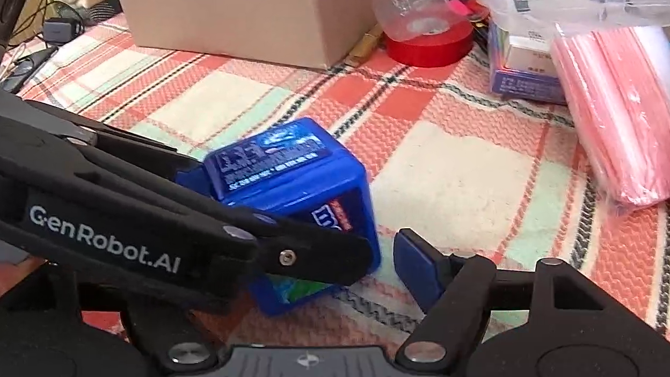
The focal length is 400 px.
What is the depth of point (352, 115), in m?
0.262
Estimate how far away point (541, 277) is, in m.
0.078
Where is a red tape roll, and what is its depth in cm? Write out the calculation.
Position in the image: (441, 49)
Edges: (428, 34), (435, 67)
Span in the image = √((435 − 428)² + (67 − 34)²) = 34 px
True span ≈ 2.5 cm
Distance = focal length × true span / span in the image = 400 × 2.5 / 34 = 29.4 cm
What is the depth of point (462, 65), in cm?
27.5
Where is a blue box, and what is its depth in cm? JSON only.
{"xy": [292, 171], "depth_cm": 14.1}
